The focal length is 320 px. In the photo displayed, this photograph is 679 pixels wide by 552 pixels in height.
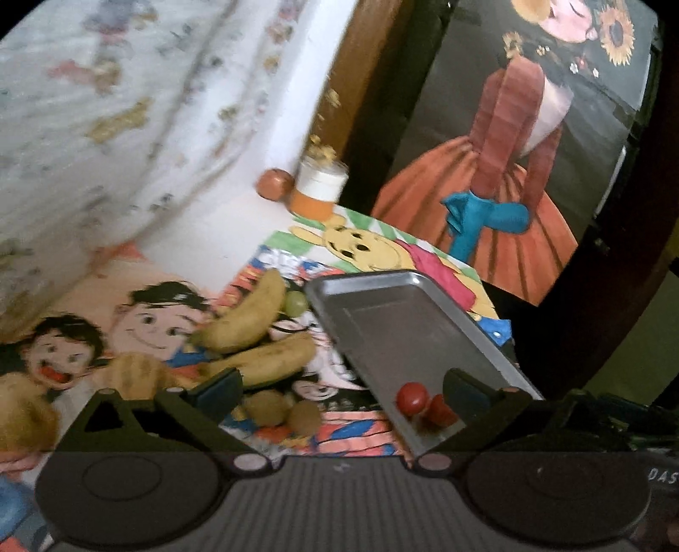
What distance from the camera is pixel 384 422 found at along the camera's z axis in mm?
242

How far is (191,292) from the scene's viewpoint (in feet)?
0.939

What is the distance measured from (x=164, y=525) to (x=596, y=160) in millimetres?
987

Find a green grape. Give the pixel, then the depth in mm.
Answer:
(296,302), 306 mm

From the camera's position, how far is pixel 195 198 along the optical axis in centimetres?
39.5

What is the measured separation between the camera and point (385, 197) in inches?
30.87

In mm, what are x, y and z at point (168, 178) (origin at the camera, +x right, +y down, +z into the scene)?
(-186, -125, 284)

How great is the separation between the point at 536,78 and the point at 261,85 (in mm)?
668

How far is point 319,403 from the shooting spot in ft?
0.781

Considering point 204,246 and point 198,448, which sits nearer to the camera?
point 198,448

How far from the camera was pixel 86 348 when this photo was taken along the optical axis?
184mm

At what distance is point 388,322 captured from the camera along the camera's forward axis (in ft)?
1.157

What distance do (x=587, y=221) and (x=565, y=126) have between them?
0.273 meters

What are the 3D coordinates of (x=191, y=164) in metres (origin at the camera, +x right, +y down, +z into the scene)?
(-0.171, -0.148, 0.306)

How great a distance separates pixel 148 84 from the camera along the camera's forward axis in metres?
0.178

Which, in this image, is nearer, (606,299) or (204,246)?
(204,246)

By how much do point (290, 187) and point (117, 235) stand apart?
0.358m

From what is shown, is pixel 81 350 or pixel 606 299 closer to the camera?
pixel 81 350
